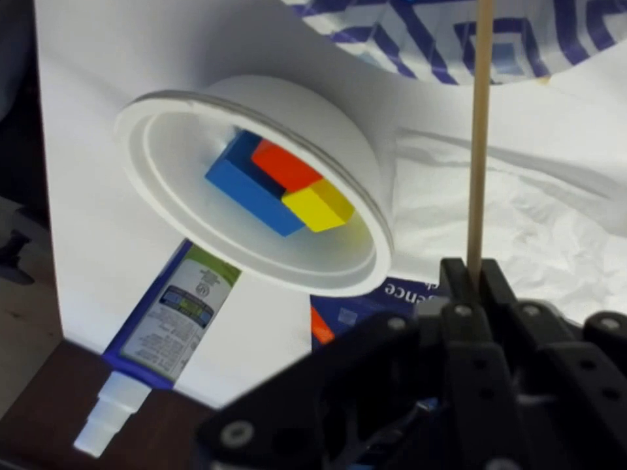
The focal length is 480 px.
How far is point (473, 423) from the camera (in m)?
0.08
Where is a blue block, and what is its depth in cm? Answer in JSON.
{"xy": [236, 175], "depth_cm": 27.0}
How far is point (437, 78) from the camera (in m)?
0.18
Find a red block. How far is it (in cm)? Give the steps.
Pixel: (290, 172)
Edge pixels: (257, 147), (307, 186)
Size in pixels = sqrt((307 - 257)^2 + (186 - 147)^2) = 63 px
Actual size: about 3.2 cm
Distance = focal length * actual size / size in pixels = 480 * 3.2 / 63 = 24.4 cm
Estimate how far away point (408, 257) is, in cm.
30.0
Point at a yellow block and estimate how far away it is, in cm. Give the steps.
Pixel: (317, 203)
Edge pixels: (303, 189), (340, 225)
Size in pixels = sqrt((340 - 303)^2 + (225 - 189)^2) = 52 px
Actual size: about 2.9 cm
Distance = focal length * actual size / size in pixels = 480 * 2.9 / 52 = 26.8 cm
